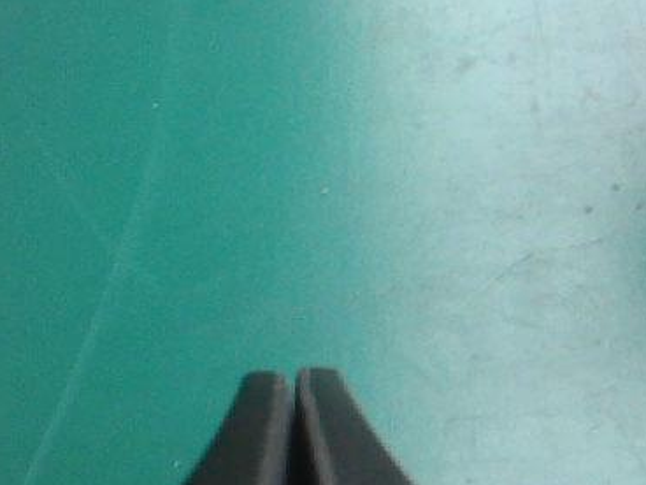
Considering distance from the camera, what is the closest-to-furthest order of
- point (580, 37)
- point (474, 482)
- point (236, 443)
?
point (236, 443), point (474, 482), point (580, 37)

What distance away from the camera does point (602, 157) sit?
1.067 feet

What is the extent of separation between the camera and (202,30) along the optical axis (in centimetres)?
37.9

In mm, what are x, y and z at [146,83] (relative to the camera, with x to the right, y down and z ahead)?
(-75, -68, 364)

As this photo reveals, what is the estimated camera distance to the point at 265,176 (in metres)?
0.333

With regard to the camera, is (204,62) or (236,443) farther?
(204,62)

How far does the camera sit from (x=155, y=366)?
29.4 cm

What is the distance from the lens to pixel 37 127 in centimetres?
35.6

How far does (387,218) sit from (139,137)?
108 millimetres

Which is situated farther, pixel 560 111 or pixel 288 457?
pixel 560 111

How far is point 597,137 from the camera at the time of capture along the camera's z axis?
1.084ft

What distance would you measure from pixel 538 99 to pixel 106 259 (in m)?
0.177

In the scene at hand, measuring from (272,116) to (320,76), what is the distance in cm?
2.8

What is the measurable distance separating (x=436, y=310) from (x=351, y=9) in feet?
0.496

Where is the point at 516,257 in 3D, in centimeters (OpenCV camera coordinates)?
(6.7, 0.5, 30.6)

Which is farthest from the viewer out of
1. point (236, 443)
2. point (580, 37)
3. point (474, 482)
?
point (580, 37)

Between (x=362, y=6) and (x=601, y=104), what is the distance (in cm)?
11.0

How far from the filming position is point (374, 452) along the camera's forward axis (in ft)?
0.309

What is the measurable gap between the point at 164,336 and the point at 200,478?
0.216 meters

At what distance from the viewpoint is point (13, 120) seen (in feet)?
1.177

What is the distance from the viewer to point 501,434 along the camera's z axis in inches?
10.75

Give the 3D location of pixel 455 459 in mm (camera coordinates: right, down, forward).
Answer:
(40, 66, 270)
